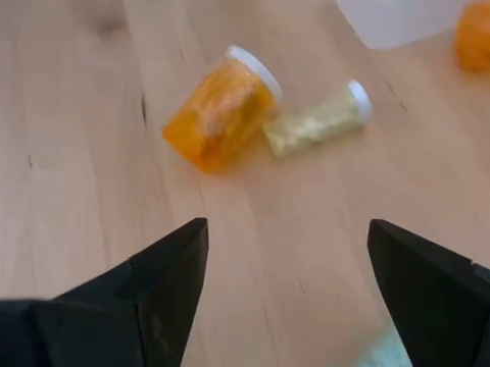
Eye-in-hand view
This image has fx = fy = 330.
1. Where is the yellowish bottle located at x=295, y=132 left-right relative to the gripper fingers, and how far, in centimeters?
Right 1.2 centimeters.
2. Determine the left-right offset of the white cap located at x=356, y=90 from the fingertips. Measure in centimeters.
Right 4.7 centimeters.
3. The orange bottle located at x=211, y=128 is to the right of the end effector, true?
No.
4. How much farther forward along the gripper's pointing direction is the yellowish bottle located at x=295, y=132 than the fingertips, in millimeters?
111 millimeters.
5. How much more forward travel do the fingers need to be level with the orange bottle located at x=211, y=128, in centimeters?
8.5 centimeters.
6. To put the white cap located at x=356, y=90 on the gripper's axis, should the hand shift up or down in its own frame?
Up.
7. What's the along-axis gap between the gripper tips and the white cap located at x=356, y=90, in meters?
0.106 meters.
